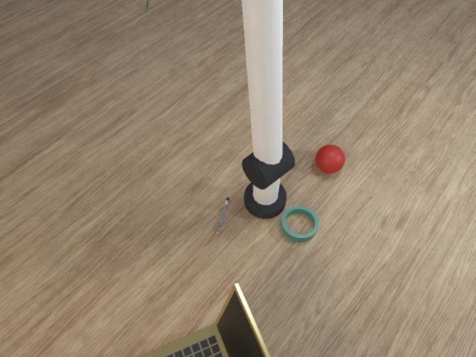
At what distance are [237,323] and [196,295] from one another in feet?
0.642

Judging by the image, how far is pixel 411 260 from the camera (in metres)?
0.959

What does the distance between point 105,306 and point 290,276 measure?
1.426ft

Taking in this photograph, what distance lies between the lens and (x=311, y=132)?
120.9 centimetres

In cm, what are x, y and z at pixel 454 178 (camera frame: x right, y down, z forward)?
(61.1, -0.1, 110.5)

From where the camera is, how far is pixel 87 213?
1.044 metres

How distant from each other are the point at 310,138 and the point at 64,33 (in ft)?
3.460

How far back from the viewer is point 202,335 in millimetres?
848

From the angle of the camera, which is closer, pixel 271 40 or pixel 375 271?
pixel 271 40

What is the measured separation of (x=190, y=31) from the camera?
5.001ft

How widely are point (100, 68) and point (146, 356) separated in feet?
3.302

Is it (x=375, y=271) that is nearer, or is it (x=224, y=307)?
(x=224, y=307)

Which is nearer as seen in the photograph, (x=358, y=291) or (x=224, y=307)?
(x=224, y=307)

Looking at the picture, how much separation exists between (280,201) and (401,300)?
0.366 meters

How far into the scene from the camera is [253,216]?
1.035 metres

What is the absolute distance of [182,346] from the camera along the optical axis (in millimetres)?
835

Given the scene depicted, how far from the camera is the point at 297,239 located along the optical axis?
98.0 centimetres

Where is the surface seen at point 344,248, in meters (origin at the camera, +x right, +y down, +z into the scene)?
(0.267, 0.176, 0.979)

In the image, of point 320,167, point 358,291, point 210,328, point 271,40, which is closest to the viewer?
point 271,40

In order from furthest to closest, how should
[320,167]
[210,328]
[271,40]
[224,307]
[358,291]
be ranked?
[320,167]
[358,291]
[210,328]
[224,307]
[271,40]

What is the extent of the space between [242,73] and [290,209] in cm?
58.8

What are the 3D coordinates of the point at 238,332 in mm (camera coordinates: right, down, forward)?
(1, 294, 745)

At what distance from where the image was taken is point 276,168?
88.9 centimetres
